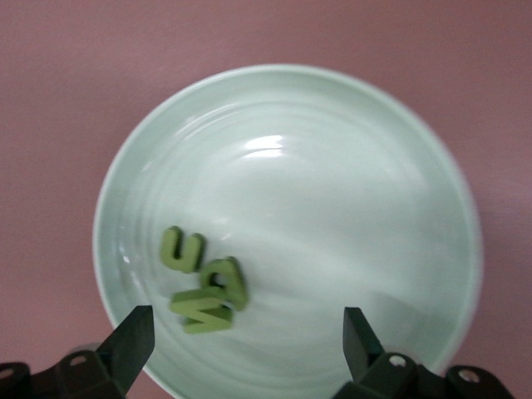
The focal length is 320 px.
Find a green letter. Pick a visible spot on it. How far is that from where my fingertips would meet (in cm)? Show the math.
Where the fingertips would meet: pixel (248, 324), depth ≈ 16.4 cm
Green letter: pixel (185, 262), depth ≈ 18.8 cm
Ahead = object depth - fingertip depth = 18.8 - 16.4 = 2.4 cm
Right of the fingertips ≈ -3.8 cm
Down from the fingertips ≈ -2.8 cm
Total distance = √(ahead² + right² + down²) = √(2.4² + (-3.8)² + (-2.8)²) = 5.3 cm
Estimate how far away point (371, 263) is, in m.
0.183
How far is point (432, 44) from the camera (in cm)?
16.6
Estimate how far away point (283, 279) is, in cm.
19.1
